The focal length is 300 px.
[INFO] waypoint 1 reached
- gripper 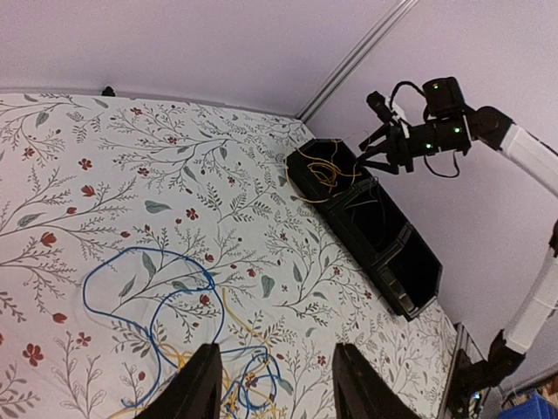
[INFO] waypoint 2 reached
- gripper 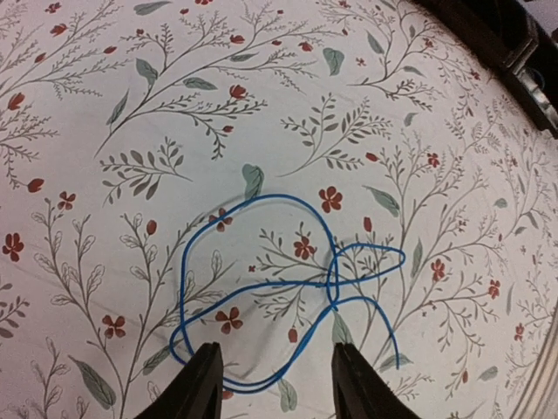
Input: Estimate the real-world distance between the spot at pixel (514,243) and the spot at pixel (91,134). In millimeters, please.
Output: 358
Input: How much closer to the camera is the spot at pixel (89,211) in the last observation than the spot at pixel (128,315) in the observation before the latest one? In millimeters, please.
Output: 82
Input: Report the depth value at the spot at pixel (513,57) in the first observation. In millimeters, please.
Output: 487
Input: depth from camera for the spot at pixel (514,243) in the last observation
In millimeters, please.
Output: 220
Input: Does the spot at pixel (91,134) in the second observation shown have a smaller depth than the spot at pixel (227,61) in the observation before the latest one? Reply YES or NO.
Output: YES
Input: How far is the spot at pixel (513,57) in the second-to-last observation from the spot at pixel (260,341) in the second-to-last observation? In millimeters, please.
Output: 784
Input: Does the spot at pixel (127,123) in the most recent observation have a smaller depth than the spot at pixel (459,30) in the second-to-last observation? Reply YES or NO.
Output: YES
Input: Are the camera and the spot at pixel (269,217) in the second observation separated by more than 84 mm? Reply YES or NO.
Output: YES
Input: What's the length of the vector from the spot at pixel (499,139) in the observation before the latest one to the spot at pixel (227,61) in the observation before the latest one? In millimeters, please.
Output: 503
